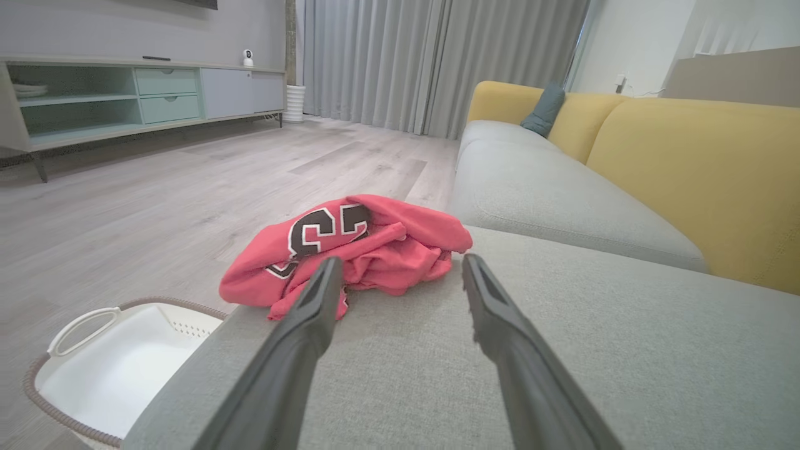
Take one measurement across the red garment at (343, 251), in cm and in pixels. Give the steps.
True span: about 25.7 cm
Edge pixels: (223, 275), (464, 228)
Span in the image = sqrt((464 - 223)^2 + (275 - 228)^2) = 246 px
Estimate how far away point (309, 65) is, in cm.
372.6
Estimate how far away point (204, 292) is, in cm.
82.6
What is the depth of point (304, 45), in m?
3.63
